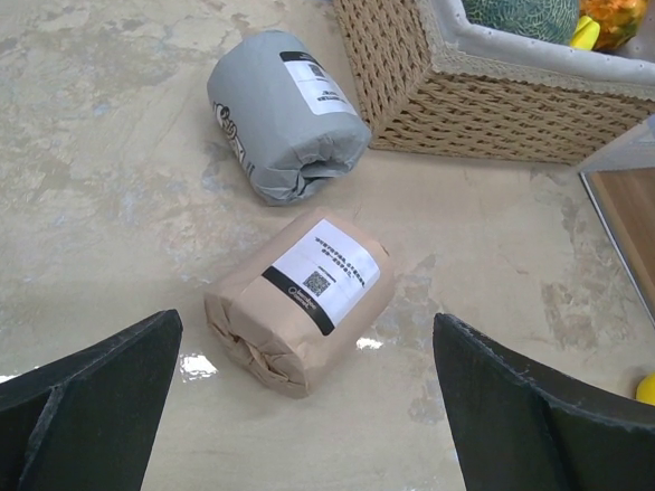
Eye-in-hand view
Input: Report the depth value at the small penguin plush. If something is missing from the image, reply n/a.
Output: n/a
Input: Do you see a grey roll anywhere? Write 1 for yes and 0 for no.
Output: 1
